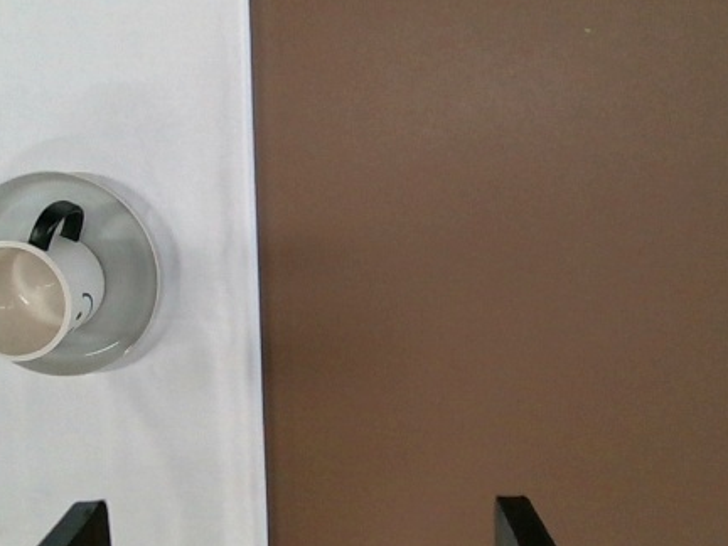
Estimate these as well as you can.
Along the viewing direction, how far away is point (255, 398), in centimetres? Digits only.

60.8

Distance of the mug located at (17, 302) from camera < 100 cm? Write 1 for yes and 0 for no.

1

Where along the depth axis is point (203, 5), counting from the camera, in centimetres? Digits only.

54.9

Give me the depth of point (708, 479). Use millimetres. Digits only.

618

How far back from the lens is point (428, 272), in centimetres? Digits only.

58.7

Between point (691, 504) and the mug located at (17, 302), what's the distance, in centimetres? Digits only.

65.3

